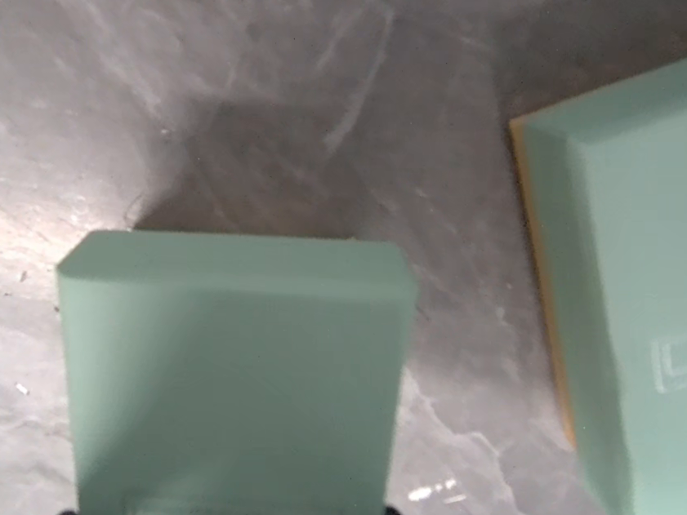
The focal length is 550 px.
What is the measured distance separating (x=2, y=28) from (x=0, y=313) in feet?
0.19

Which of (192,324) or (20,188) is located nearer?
(192,324)

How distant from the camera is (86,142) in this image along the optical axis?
0.10 meters

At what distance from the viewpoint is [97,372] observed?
0.07m

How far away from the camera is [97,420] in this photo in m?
0.08

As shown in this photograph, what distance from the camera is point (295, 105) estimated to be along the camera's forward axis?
10.8 centimetres

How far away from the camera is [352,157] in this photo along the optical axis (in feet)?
0.37

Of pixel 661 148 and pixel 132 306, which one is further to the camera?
pixel 661 148

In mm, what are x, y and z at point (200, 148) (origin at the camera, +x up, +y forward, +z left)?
(21, 107, 29)

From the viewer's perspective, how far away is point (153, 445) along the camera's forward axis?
0.257 ft

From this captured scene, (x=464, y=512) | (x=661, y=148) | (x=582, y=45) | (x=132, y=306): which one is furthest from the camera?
(x=464, y=512)

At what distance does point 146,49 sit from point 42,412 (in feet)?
0.28

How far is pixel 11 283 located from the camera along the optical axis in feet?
0.36

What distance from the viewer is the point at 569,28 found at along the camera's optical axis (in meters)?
0.11

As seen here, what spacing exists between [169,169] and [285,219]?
0.085 feet

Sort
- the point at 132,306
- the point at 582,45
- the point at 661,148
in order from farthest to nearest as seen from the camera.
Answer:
the point at 582,45
the point at 661,148
the point at 132,306

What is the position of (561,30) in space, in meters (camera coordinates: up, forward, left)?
(0.039, 0.112, -0.038)

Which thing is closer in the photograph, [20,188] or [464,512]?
[20,188]

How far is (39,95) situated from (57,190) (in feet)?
0.06

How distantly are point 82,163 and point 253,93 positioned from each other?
3.7cm

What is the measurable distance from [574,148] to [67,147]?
0.09m

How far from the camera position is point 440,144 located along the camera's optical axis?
0.12m

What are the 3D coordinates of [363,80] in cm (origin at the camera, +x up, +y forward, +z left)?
(3.2, 10.9, -0.3)
